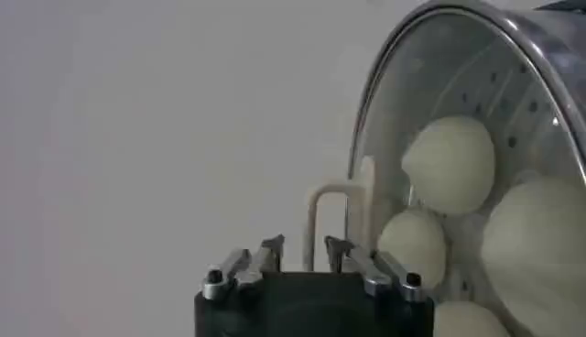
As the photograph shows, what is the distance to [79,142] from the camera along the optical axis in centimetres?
50.3

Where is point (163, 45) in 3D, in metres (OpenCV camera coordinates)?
(-0.212, -0.205, 0.499)

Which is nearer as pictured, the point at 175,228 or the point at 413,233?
the point at 413,233

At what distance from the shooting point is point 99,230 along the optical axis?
0.511 metres

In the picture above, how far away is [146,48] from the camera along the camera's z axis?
0.499 meters

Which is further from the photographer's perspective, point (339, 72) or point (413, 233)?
point (339, 72)

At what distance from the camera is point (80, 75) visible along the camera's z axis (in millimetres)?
498

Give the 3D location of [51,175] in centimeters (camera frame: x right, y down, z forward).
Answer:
(-40.2, 1.1, 50.4)

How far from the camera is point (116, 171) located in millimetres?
509

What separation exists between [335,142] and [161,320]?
433 mm

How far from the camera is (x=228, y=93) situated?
1.661ft

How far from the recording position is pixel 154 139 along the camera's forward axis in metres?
0.508

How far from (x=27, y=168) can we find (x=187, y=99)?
290mm

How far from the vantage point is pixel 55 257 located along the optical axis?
20.03 inches

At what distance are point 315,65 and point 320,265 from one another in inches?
13.67

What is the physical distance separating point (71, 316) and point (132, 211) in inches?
8.16
